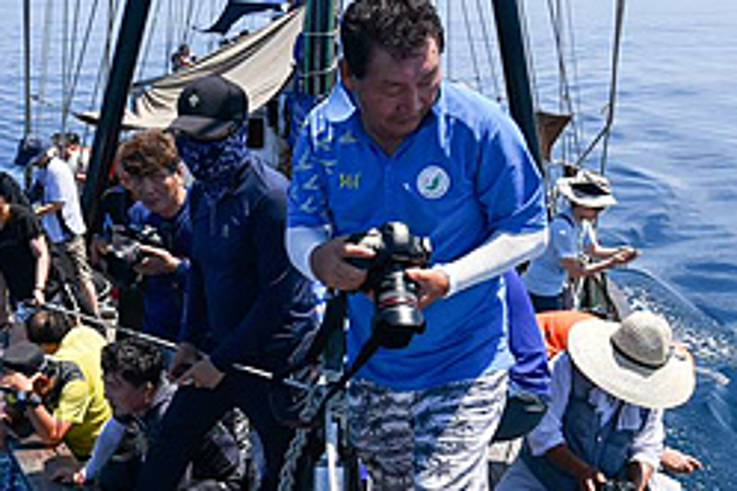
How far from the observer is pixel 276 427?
12.1 ft

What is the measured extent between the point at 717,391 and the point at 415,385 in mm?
7329

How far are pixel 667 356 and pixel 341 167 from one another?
2.10 metres

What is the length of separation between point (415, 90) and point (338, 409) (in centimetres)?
114

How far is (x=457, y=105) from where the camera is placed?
262cm

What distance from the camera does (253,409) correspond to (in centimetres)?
369

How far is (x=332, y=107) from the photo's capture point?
106 inches

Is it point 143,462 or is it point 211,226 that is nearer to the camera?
point 211,226

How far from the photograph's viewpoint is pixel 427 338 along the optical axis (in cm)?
276

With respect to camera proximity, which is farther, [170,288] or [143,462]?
[170,288]

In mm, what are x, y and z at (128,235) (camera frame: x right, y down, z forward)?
(-1336, -57, 5321)

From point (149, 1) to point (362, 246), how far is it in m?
4.63

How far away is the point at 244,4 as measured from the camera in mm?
16341

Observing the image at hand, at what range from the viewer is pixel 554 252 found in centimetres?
714

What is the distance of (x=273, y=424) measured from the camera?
368cm

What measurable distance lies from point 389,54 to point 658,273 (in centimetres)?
1200

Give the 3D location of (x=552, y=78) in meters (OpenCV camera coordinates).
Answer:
(5.81, -5.31, 33.23)

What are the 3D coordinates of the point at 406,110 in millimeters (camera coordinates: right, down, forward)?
(87, -328, 2489)

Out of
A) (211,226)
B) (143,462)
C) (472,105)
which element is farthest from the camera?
(143,462)

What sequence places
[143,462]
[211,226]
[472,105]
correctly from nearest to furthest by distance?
1. [472,105]
2. [211,226]
3. [143,462]

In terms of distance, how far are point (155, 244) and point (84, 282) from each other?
3.28 metres

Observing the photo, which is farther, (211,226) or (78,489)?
(78,489)

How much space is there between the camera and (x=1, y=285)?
7.11 m
